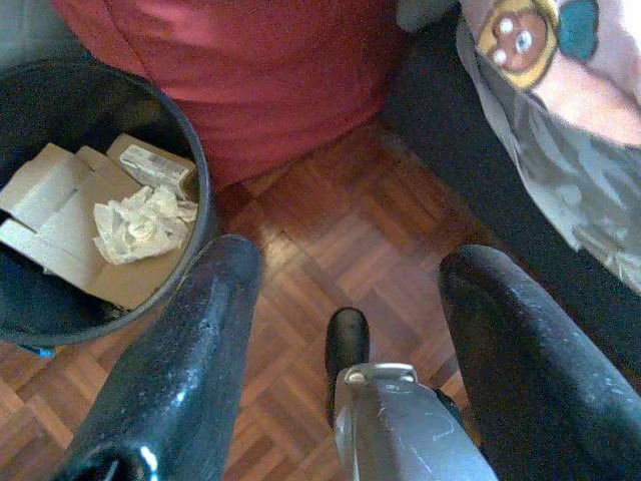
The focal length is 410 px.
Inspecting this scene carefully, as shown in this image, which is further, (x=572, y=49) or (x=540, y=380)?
(x=572, y=49)

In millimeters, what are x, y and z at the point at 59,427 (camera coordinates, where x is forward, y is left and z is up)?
(641, 410, -296)

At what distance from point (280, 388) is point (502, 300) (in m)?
0.627

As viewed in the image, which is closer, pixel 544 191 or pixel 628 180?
pixel 628 180

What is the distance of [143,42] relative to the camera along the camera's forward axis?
1.225 feet

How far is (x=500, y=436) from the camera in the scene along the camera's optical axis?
0.072 meters

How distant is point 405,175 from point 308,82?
0.277m

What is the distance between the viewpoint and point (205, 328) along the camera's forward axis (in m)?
0.064

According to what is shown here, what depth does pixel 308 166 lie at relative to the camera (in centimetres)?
72.0

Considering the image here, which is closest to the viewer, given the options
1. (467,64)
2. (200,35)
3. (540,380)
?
(540,380)

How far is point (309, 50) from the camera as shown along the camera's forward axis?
0.466 m

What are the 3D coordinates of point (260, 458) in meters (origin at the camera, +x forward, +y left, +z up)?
(0.633, 0.091, -0.342)

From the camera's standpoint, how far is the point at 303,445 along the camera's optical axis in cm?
63.7

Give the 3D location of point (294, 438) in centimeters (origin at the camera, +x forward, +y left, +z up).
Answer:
(63.9, 3.8, -31.3)

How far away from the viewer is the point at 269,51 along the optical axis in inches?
17.23

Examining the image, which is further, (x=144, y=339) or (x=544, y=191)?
(x=544, y=191)

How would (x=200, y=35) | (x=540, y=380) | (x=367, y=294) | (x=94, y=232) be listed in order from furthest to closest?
(x=367, y=294) > (x=94, y=232) > (x=200, y=35) > (x=540, y=380)

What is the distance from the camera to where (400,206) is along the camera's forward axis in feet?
2.328

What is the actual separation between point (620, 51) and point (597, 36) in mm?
21

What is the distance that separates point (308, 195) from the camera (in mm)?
711

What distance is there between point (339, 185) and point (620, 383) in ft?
2.190

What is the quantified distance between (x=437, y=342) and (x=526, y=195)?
27.6 centimetres

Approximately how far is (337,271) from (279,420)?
10.05 inches
